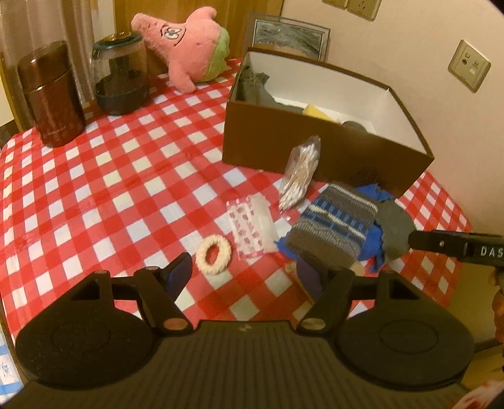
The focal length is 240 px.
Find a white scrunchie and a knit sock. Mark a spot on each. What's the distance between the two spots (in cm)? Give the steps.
White scrunchie: at (217, 240), depth: about 28.6 cm
Knit sock: at (333, 226), depth: about 28.5 cm
Difference in the image plane: about 14.7 cm
Depth difference = 28.6 - 28.5 = 0.1 cm
Distance = sqrt(difference in the image plane^2 + depth difference^2) = sqrt(14.7^2 + 0.1^2) = 14.7 cm
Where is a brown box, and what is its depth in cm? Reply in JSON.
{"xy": [391, 155], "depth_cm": 30.1}
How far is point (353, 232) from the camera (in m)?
0.28
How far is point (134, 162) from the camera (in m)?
0.35
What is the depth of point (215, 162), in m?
0.37
